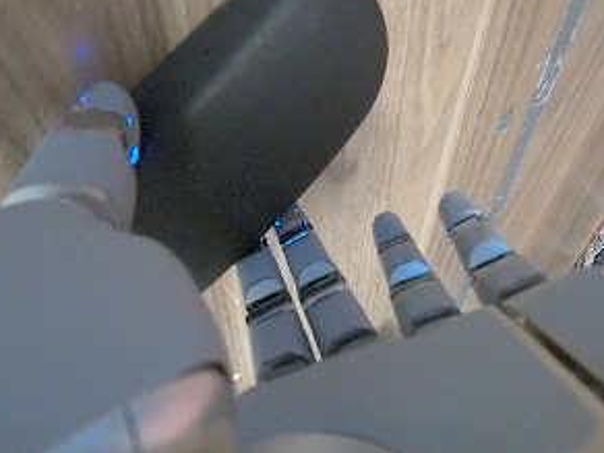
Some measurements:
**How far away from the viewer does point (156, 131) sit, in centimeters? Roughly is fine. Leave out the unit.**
13

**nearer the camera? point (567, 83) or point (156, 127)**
point (156, 127)

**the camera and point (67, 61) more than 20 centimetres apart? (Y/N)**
N

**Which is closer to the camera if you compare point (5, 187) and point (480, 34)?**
point (5, 187)

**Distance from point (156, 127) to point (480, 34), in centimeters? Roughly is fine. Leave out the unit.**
18

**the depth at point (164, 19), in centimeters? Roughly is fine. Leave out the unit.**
14

